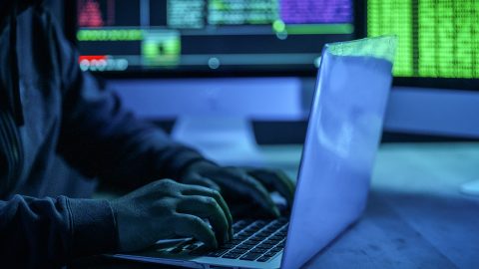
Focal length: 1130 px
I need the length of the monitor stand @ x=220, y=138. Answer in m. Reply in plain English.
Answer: The estimated length of the monitor stand @ x=220, y=138 is 0.2 metres.
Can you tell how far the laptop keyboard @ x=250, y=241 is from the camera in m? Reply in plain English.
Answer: Measured from the camera, the laptop keyboard @ x=250, y=241 is 1.6 metres away.
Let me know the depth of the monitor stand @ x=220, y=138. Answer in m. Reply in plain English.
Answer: In this image, the depth of the monitor stand @ x=220, y=138 is roughly 2.5 metres.
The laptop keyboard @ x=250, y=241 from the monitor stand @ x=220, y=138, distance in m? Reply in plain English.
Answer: The real-world distance between the laptop keyboard @ x=250, y=241 and the monitor stand @ x=220, y=138 is approximately 0.9 metres.
